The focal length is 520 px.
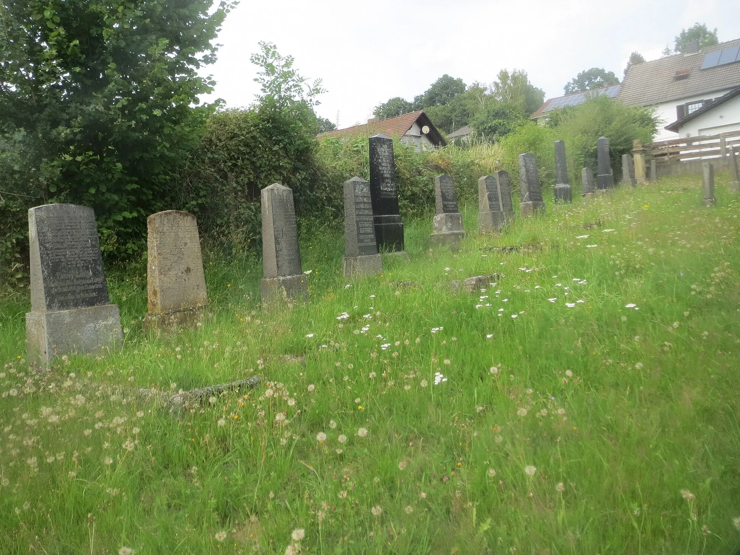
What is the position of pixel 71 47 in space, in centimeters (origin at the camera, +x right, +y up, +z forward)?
(-421, 323, 724)

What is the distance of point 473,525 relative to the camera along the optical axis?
7.36ft

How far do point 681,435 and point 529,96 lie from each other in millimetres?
59017

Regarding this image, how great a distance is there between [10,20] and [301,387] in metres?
6.90

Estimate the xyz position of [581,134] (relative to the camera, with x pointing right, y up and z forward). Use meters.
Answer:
(9.48, 6.41, 23.24)

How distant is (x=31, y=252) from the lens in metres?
6.10

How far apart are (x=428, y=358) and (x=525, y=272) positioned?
319 centimetres

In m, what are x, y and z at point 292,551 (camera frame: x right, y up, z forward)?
(-0.31, -1.10, 2.09)

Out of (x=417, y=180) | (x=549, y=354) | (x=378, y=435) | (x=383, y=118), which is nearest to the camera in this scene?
(x=378, y=435)

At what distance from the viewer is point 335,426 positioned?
3.20m

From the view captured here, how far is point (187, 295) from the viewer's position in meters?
7.08

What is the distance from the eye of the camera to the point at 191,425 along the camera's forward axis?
3463 millimetres

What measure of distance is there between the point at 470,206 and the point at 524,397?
48.9ft

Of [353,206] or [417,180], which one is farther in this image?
[417,180]

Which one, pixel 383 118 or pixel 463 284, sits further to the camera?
pixel 383 118

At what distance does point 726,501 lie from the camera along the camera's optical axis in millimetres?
2138

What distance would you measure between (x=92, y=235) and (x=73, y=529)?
4742 mm

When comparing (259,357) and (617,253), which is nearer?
(259,357)

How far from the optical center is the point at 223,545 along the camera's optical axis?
2355 mm

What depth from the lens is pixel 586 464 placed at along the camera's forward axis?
2.51 m

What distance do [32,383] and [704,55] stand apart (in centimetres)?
2063

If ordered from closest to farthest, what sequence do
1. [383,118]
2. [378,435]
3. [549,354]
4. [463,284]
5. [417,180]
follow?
[378,435] < [549,354] < [463,284] < [417,180] < [383,118]

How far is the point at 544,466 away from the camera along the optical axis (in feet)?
8.36
